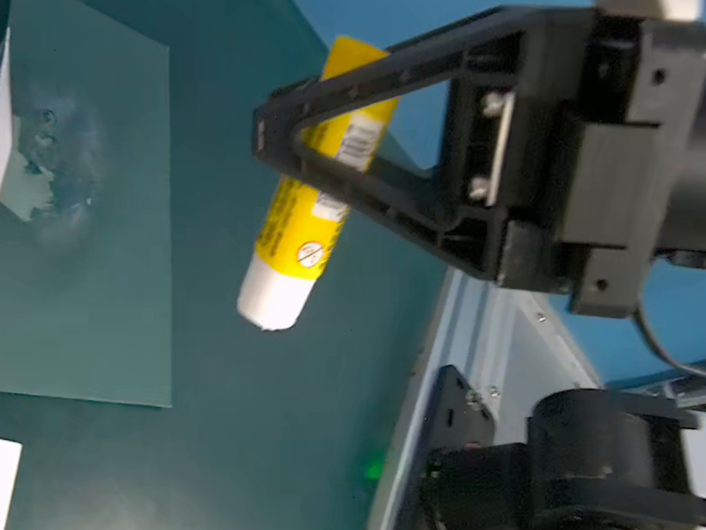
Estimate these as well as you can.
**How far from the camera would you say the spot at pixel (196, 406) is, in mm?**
288

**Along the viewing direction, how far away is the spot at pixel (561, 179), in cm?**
15.9

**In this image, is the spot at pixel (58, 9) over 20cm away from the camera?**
yes

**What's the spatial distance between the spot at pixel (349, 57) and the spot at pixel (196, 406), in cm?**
18.8

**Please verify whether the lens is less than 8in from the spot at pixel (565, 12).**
yes

